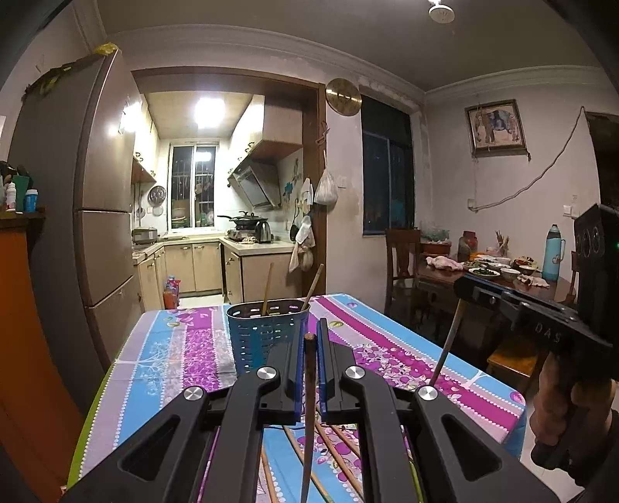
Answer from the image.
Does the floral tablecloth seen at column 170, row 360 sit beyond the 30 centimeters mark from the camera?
yes
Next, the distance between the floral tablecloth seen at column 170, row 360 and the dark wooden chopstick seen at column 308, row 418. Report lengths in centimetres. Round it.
They're about 46 centimeters apart.
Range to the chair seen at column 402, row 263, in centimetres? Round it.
Looks like 210 centimeters.
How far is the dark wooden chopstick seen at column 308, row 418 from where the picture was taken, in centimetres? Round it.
The dark wooden chopstick seen at column 308, row 418 sits about 12 centimeters away.
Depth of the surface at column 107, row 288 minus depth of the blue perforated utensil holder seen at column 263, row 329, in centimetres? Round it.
33 centimeters behind.
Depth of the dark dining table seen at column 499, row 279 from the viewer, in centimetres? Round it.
I'd estimate 96 centimeters.
